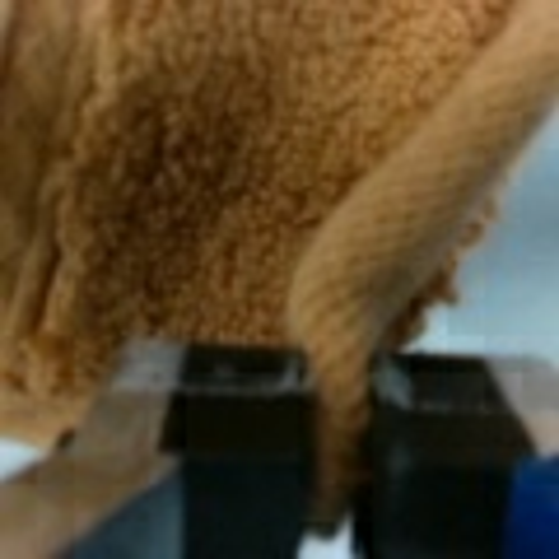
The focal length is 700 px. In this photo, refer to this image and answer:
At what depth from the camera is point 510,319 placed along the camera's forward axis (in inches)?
4.94

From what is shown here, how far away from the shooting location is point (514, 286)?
12.3 cm

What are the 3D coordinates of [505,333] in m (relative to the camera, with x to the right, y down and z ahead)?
(0.036, 0.006, 0.127)

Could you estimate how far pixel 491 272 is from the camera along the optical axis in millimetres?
122

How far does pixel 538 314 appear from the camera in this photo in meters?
0.125

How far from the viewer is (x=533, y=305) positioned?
0.124 m

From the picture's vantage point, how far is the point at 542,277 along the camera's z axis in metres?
0.122

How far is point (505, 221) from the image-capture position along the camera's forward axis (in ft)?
0.387

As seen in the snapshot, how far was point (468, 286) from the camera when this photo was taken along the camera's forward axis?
12.3cm

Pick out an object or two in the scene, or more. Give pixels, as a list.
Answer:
- towel (235, 174)
